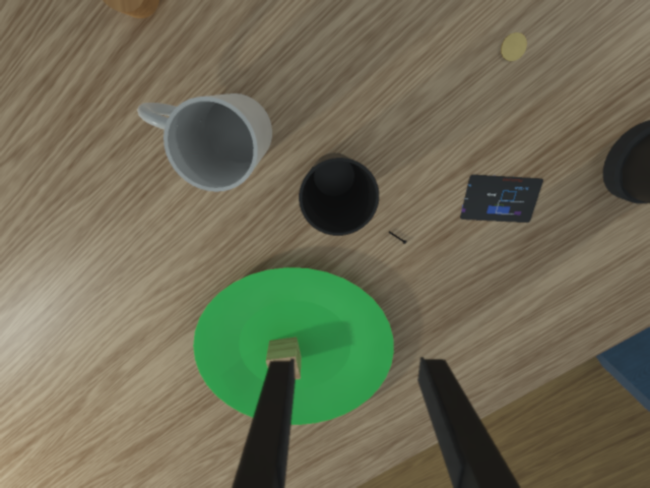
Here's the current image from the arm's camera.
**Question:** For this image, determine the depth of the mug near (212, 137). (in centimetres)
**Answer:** 36.5 cm

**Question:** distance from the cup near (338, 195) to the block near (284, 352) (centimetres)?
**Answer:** 21.3 cm

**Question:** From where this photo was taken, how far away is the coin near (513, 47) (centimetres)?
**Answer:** 34.1 cm

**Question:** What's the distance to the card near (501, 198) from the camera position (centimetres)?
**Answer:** 40.5 cm

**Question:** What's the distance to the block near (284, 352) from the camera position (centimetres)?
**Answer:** 45.1 cm

